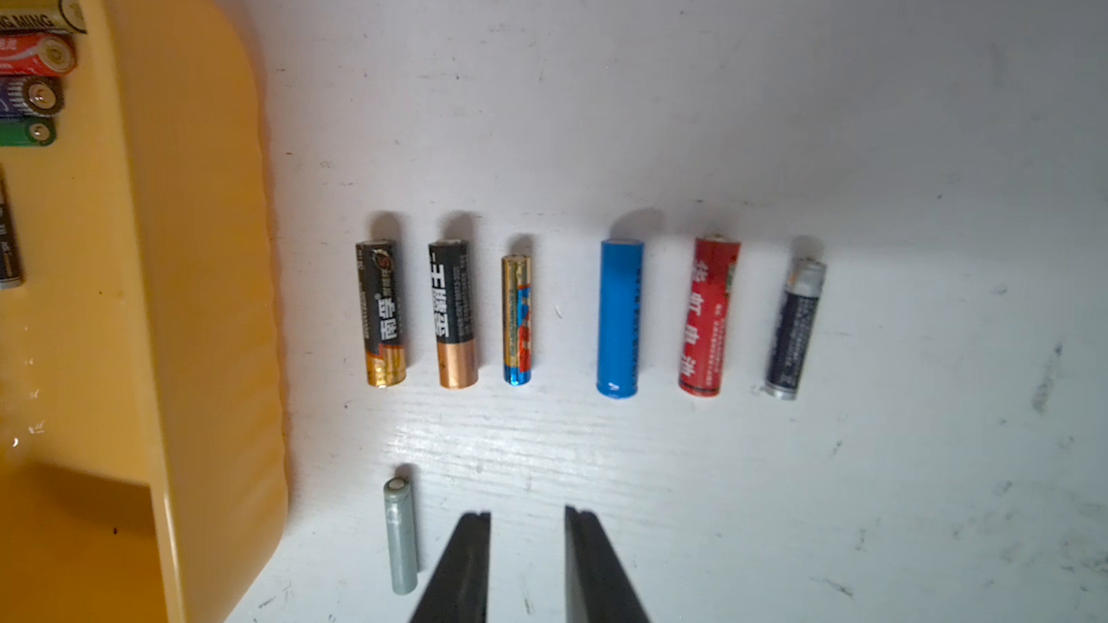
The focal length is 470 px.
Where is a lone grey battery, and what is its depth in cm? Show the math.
Location: (400, 534)
Edge pixels: (397, 473), (406, 593)
Size in pixels = √((406 - 397)² + (593 - 473)²) = 120 px
True size ≈ 4.5 cm
Distance from the camera = focal length × true size / size in pixels = 470 × 4.5 / 120 = 17.6 cm
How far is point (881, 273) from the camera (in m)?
0.145
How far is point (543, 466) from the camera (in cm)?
17.5
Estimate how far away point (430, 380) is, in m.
0.177
